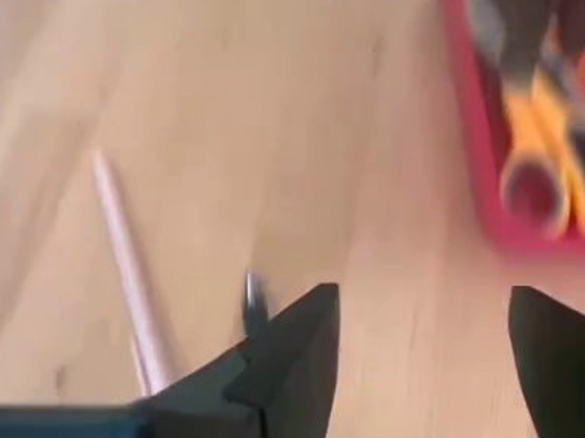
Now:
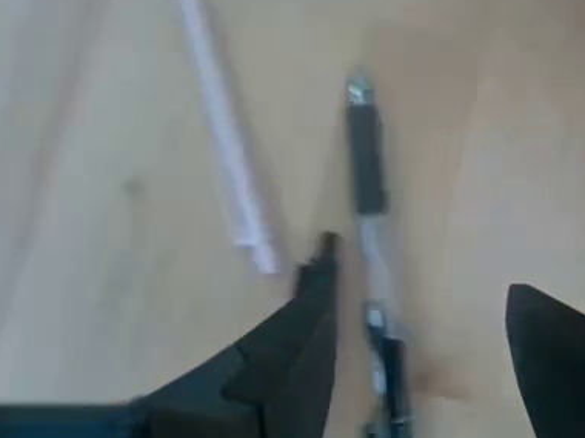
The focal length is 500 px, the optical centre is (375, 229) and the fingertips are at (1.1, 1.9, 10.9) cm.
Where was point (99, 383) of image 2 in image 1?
out of view
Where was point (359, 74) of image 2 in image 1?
[253, 268]
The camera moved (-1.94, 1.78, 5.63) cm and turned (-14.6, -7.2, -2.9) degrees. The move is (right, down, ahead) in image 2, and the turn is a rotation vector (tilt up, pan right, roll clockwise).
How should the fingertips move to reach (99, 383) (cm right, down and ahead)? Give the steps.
Same point in image 1: out of view, so can't triangulate
Estimated depth ≈ 16.0 cm
Right of the camera = (x − centre x) × depth / focal length = (99 − 375) × 16.0 / 500 = -8.8 cm
Down from the camera = (y − centre y) × depth / focal length = (383 − 229) × 16.0 / 500 = 4.9 cm
From the fingertips = (right, down, depth) − fingertips = (-8.8, 4.9, 16.0) − (1.1, 1.9, 10.9) = (-9.9, 3.0, 5.1) cm
If I closed now, would that point be between the fingertips? no
